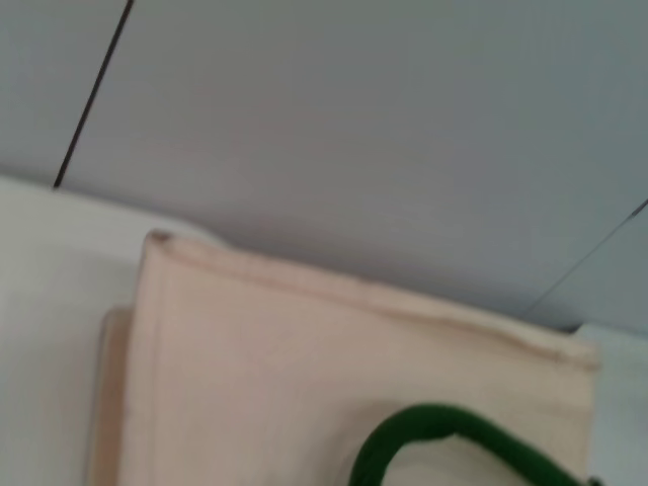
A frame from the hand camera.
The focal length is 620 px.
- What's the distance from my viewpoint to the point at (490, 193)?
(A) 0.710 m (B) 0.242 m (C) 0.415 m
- C
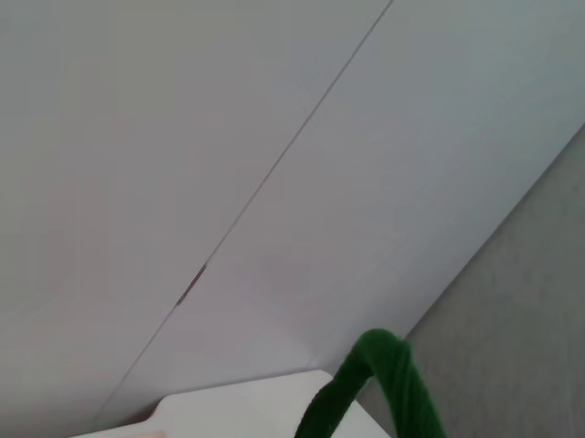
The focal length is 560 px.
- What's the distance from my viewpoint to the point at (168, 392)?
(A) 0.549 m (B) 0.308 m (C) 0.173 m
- A
